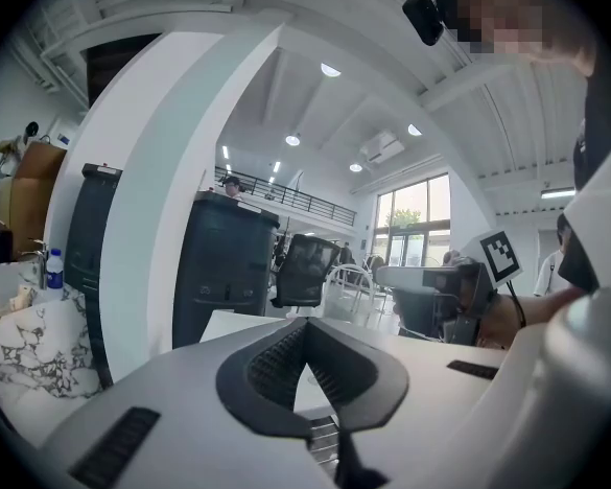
> Ranking the surface at 429,288 and the surface at 231,118 by distance from the camera, which comes out farther?
It's the surface at 231,118.
> From where this photo was taken, how far away is the surface at 381,176?
Estimated at 17.7 ft.
> How far does the surface at 304,115 lie from the point of view of this shot?
Roughly 14.0 ft from the viewpoint.
> Is the separation between the surface at 422,219 and the camera under 30 ft?
yes
> Would you say the surface at 361,96 lies more than 21 ft from where the camera is?
no
> In this picture, how far from the camera is the surface at 331,343?
Around 0.3 ft.
> how far apart the surface at 331,343 and the surface at 422,219
Around 19.5 ft.
